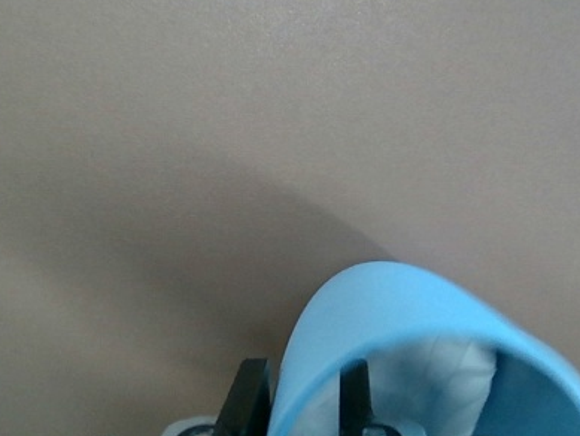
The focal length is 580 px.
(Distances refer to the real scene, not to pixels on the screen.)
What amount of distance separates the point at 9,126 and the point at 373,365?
15.5 cm

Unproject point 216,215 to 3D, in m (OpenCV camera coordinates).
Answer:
(-0.027, -0.001, 0.221)

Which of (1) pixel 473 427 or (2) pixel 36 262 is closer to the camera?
(1) pixel 473 427

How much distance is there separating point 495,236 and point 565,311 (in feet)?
0.14

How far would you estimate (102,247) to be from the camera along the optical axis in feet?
0.73

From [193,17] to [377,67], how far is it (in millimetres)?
70

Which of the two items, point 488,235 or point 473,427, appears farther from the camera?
point 488,235

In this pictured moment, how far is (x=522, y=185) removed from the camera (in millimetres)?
217

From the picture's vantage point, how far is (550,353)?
22.9 centimetres

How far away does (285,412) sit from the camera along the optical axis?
13.5 cm

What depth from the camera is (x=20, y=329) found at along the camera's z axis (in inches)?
9.04

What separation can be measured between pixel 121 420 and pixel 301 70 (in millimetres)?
151

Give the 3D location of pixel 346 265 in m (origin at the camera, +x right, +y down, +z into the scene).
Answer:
(0.022, 0.018, 0.224)

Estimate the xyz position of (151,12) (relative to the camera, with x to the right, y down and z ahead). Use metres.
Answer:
(-0.050, -0.074, 0.208)

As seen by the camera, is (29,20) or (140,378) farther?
(140,378)

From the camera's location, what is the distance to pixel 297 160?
0.711 feet

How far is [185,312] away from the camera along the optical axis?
228 millimetres

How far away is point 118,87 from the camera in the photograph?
213 mm

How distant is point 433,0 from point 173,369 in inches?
6.74

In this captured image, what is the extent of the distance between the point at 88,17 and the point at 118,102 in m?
0.03

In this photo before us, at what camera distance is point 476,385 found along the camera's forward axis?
0.19 metres
